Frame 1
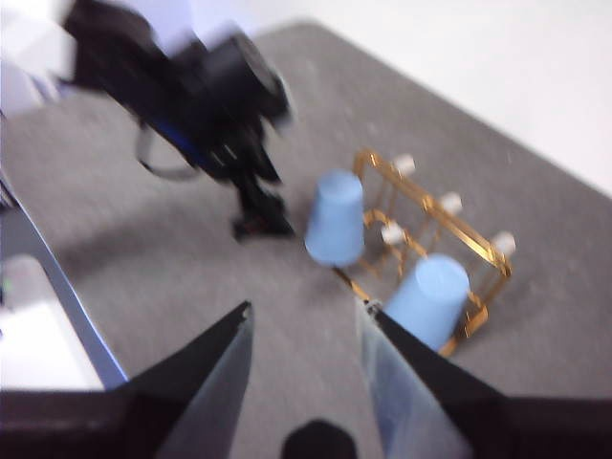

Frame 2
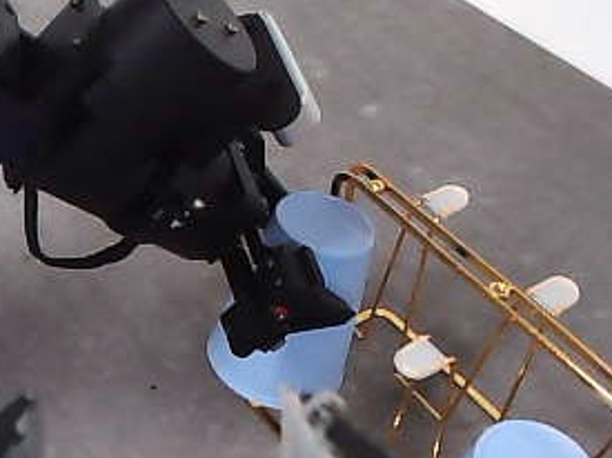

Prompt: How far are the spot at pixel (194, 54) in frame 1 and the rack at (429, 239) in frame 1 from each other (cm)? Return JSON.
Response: {"answer_cm": 45.1}

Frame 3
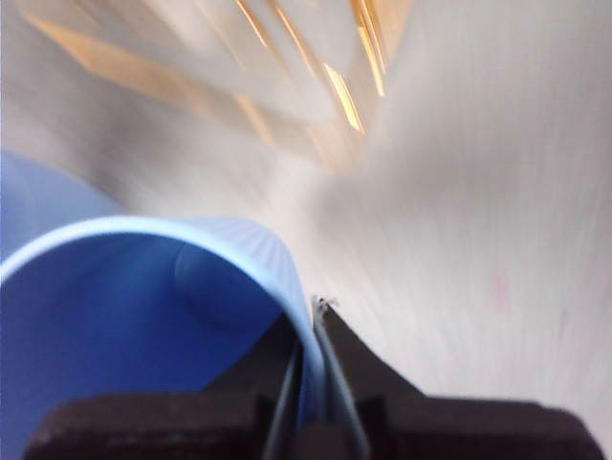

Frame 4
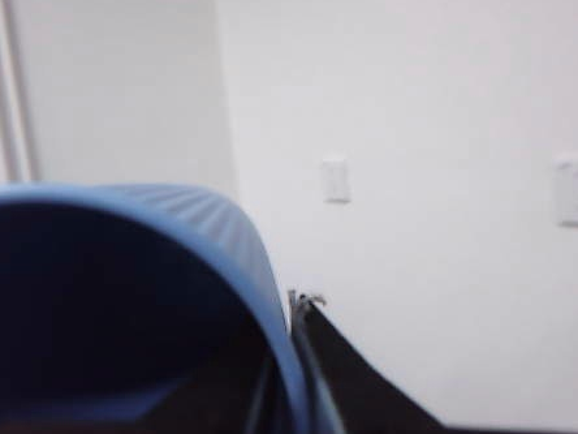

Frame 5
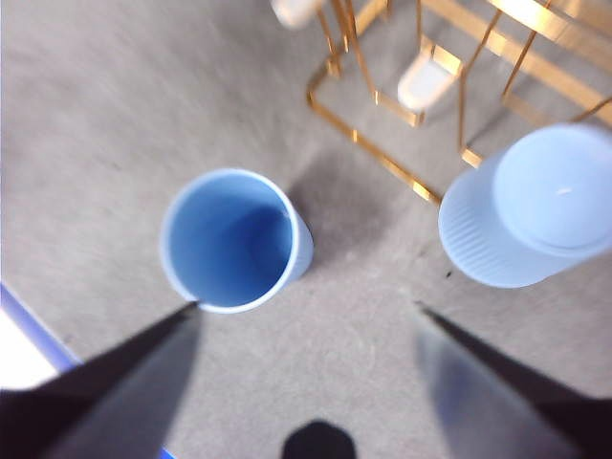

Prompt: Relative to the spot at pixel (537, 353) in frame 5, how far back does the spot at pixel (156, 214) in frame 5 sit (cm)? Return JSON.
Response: {"answer_cm": 6.8}

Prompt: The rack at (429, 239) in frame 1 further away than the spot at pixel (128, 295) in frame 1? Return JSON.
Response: {"answer": true}

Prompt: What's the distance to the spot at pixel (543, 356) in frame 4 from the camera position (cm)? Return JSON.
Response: {"answer_cm": 88.6}

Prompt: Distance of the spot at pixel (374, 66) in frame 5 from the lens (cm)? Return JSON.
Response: {"answer_cm": 35.3}

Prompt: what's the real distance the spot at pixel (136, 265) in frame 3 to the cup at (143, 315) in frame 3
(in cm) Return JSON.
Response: {"answer_cm": 2.1}

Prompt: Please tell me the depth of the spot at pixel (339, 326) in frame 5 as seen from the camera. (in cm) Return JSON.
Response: {"answer_cm": 33.7}

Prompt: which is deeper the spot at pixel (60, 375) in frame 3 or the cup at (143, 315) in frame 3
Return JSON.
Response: {"answer": "cup at (143, 315) in frame 3"}

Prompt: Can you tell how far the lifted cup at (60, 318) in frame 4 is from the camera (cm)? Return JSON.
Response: {"answer_cm": 16.6}

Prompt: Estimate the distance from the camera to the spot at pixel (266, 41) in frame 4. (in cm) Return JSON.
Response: {"answer_cm": 124.7}

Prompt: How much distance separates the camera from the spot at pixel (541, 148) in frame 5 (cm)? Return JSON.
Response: {"answer_cm": 18.4}

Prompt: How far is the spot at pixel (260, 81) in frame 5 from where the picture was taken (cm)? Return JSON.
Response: {"answer_cm": 37.1}

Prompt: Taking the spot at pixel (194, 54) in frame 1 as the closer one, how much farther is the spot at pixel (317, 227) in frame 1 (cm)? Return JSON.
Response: {"answer_cm": 17.7}

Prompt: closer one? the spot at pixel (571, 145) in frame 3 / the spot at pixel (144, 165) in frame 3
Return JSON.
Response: {"answer": "spot at pixel (571, 145) in frame 3"}

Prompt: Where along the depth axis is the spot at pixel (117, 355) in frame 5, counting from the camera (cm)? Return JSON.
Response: {"answer_cm": 9.2}

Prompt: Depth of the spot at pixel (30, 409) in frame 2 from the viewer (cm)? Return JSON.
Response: {"answer_cm": 12.9}

